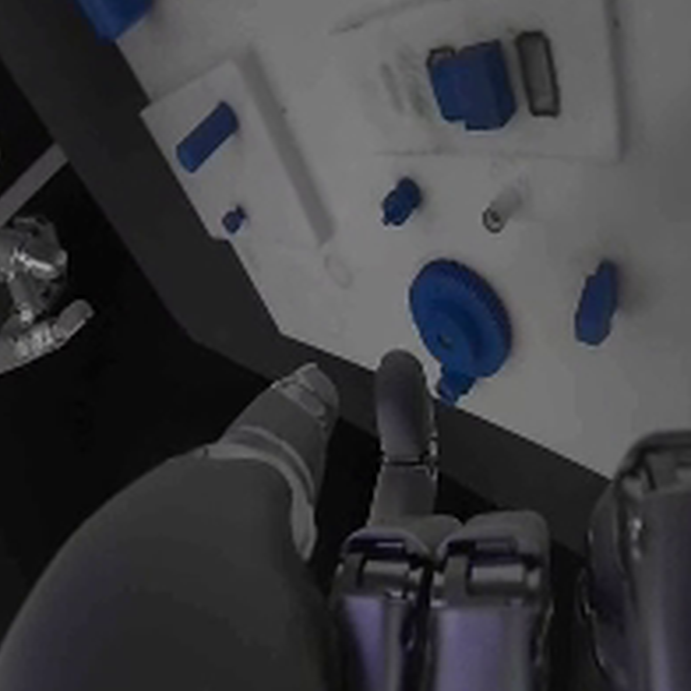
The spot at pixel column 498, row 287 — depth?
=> ~23.2 centimeters
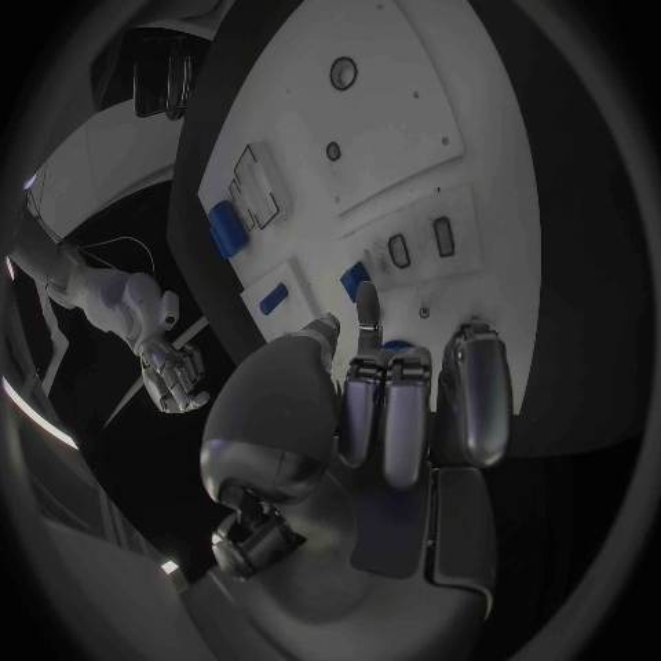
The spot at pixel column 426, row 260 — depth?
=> ~13.1 centimeters
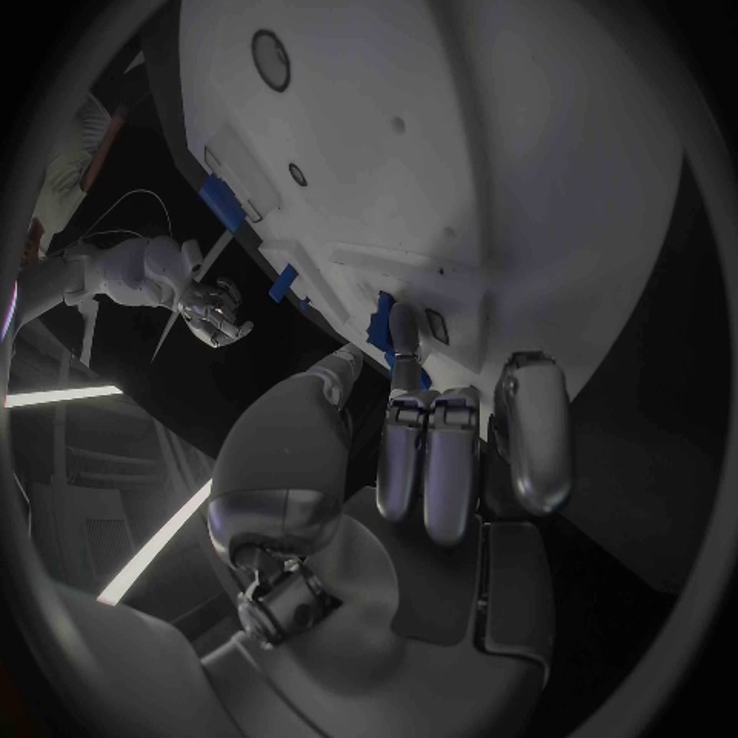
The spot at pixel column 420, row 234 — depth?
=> ~6.9 centimeters
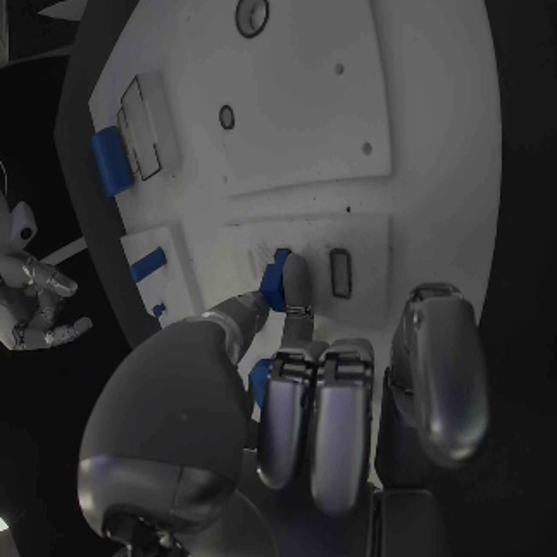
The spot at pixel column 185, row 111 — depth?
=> ~15.5 centimeters
